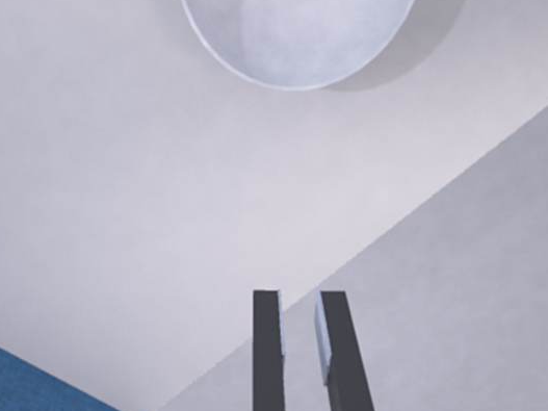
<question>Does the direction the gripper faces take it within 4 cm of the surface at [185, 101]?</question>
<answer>Nope.</answer>
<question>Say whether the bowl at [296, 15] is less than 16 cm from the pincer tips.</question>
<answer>Nope.</answer>
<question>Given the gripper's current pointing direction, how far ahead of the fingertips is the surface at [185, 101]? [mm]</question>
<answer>345 mm.</answer>
